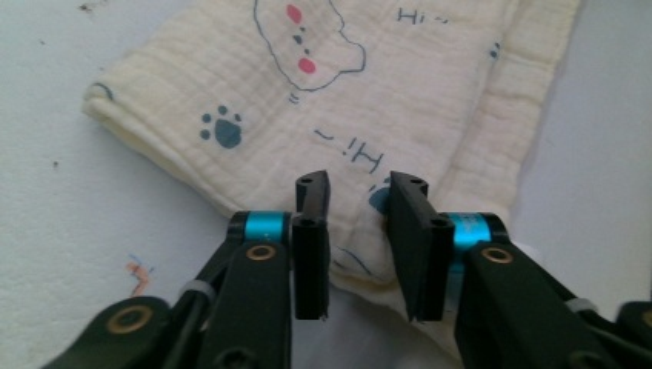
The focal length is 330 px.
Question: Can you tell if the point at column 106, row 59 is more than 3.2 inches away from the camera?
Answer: Yes

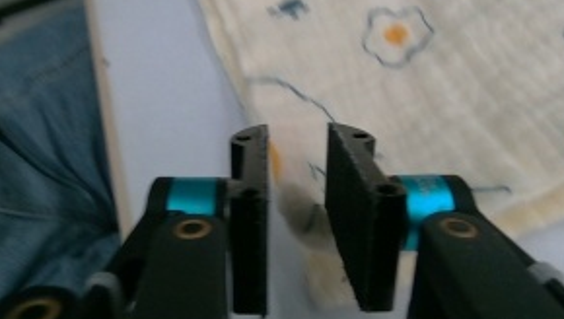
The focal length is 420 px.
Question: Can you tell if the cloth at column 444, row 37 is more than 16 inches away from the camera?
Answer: No

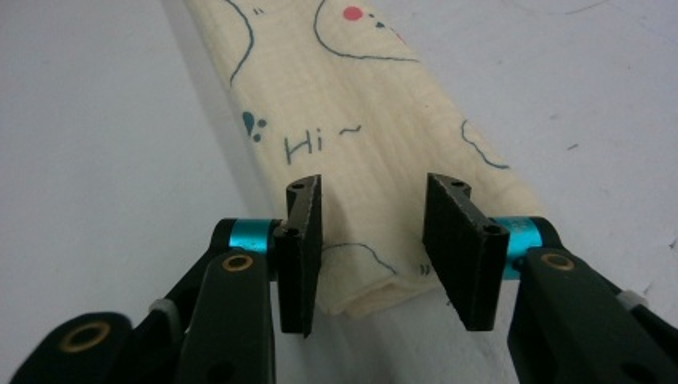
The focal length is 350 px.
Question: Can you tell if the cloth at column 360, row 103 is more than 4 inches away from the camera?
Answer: Yes

